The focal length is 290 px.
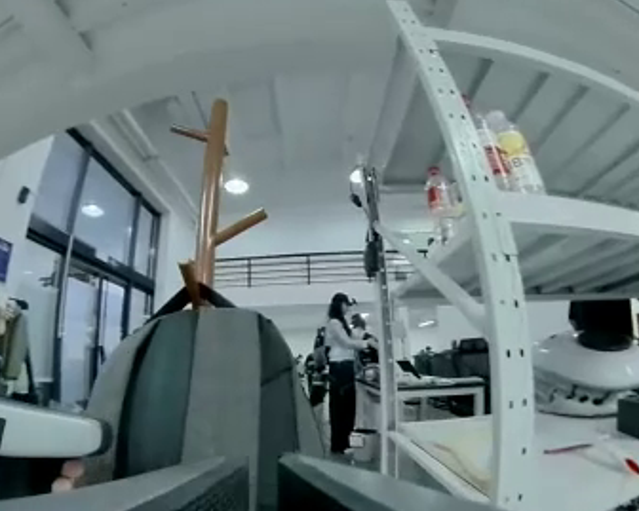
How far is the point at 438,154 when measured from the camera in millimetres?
941

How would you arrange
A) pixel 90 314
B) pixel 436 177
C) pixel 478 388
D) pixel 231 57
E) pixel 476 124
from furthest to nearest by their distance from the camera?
pixel 90 314
pixel 478 388
pixel 231 57
pixel 436 177
pixel 476 124

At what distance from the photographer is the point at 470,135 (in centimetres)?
43.2

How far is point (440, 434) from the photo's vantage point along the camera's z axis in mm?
673

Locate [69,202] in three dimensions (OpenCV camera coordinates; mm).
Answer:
(-3543, -940, 3253)

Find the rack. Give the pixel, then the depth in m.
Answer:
(212, 198), 0.450 m

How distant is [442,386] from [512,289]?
6.003 feet

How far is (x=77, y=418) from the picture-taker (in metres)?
0.11

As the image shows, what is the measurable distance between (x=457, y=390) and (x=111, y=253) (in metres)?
5.13

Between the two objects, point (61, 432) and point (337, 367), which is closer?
point (61, 432)

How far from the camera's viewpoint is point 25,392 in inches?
60.14

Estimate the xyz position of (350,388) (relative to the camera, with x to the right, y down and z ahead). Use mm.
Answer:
(361, 1362, 2798)

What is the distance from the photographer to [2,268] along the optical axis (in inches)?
70.90

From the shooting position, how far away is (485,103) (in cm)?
72.9

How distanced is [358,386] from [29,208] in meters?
4.12

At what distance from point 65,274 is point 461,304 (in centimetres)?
444.5

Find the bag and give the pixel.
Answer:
(198,380)

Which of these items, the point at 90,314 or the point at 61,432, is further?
the point at 90,314

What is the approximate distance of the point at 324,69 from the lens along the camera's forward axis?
143.3cm
